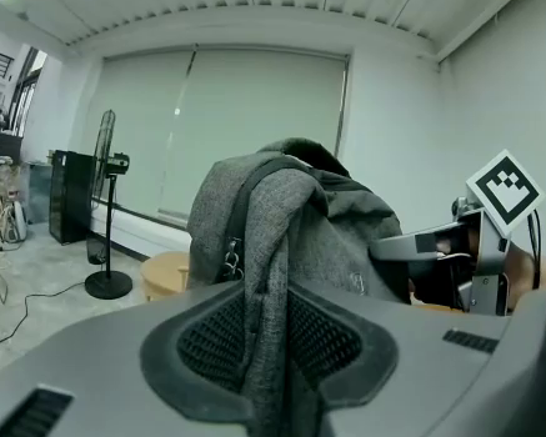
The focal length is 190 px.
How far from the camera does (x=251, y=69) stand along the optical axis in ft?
6.542

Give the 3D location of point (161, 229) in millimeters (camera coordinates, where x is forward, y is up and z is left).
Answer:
(2250, -170, 1438)

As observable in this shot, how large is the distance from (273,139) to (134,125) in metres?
2.148

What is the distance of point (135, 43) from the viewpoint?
188.1 cm

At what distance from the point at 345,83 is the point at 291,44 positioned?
892 mm

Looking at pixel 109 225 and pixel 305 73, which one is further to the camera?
pixel 305 73

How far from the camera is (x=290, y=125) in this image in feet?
6.733

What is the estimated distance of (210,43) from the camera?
6.399 ft

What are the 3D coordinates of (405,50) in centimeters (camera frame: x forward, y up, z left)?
(154.7, 205.7, -173.7)

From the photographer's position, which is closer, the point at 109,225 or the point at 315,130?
the point at 109,225

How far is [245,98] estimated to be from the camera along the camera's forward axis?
6.728 ft

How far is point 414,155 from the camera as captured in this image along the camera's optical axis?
1758 mm

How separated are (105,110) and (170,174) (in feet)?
6.409

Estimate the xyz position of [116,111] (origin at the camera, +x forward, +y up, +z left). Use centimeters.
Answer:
(221.7, 166.8, 257.1)

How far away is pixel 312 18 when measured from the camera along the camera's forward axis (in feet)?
4.795

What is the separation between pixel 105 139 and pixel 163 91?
150.0 centimetres

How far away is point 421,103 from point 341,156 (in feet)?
4.166

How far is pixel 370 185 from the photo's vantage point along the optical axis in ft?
6.037

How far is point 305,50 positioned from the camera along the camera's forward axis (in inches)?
74.42

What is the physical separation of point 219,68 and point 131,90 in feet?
5.139
